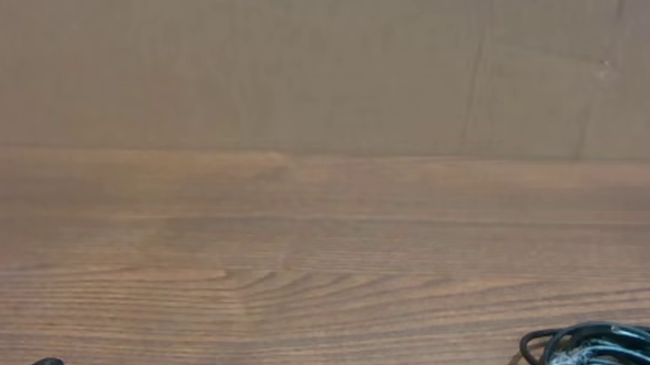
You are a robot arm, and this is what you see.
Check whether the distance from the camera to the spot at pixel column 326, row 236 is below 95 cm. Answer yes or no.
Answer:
Yes.
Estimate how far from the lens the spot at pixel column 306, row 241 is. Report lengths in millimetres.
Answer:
442 mm.
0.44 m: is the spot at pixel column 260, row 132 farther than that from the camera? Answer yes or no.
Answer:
Yes.
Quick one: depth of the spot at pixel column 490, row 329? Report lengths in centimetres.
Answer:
34.4 cm.
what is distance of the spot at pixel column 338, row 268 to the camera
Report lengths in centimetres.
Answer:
40.5 cm.
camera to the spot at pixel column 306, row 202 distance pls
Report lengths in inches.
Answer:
20.0 in.
